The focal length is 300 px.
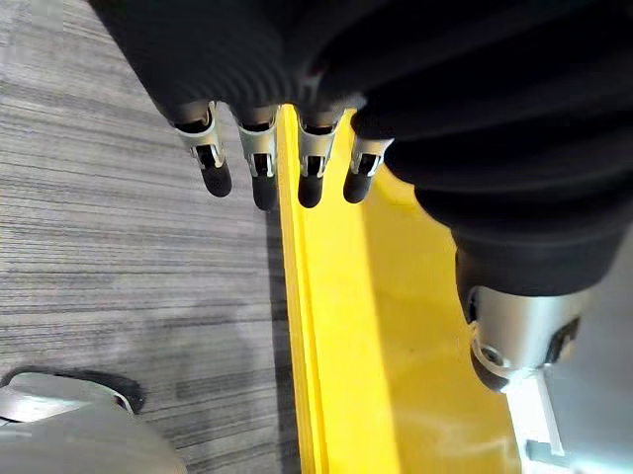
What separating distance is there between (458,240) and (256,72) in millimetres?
67

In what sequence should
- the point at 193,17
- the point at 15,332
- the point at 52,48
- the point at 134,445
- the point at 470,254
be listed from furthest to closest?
1. the point at 52,48
2. the point at 15,332
3. the point at 134,445
4. the point at 470,254
5. the point at 193,17

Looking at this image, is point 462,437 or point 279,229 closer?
point 462,437

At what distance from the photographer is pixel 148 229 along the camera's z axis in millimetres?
555

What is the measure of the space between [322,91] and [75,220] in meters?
0.607

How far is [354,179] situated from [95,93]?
26.35 inches

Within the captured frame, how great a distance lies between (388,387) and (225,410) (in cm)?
29.6

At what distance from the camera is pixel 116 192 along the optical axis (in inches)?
21.48

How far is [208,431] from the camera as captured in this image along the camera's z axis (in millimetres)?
514

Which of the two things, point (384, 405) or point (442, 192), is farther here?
point (384, 405)

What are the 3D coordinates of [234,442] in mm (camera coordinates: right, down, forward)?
(-156, 347, 529)

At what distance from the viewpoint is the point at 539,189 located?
55 millimetres

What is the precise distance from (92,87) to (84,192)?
217 mm

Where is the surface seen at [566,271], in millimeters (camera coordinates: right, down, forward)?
(56, 6, 68)

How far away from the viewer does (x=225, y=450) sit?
518mm

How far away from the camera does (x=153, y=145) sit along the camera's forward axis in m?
0.598

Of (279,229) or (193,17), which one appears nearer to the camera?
(193,17)

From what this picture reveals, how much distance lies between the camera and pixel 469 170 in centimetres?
6.1

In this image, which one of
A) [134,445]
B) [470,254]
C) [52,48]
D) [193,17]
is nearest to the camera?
[193,17]

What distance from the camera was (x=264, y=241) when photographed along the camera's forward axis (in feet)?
2.153

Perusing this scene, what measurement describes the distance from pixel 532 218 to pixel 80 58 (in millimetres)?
808

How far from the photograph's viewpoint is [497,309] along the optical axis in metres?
0.122

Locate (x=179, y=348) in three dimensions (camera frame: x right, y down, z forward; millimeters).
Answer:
(-253, 179, 527)
